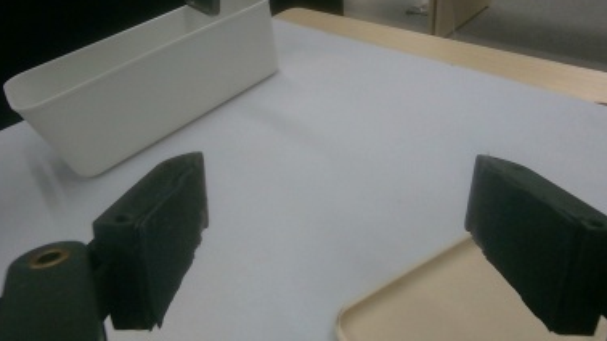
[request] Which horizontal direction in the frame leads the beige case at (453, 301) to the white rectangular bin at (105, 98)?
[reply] left
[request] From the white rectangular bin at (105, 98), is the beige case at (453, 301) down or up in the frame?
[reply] down
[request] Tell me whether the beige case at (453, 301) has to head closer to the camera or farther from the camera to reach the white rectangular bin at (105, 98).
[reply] farther
